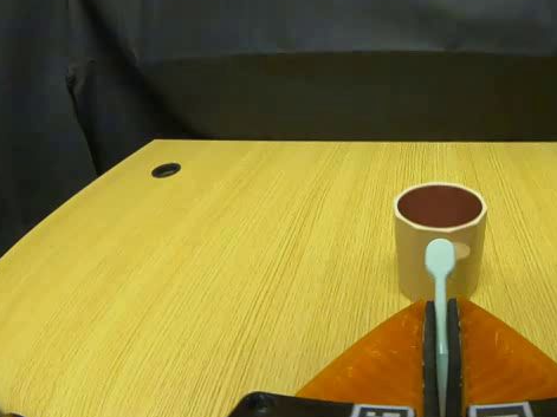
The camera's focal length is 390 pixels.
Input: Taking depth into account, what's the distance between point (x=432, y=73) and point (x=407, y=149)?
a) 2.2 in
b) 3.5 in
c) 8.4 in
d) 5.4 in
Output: d
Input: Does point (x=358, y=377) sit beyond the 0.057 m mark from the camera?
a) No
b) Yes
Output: b
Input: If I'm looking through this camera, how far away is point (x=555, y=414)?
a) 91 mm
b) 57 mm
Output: b
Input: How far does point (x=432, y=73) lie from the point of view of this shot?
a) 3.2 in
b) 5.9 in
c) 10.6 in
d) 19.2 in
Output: d
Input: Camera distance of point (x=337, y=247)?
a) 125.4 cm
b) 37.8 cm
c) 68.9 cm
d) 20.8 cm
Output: b
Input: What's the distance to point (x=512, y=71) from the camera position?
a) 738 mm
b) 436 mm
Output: b
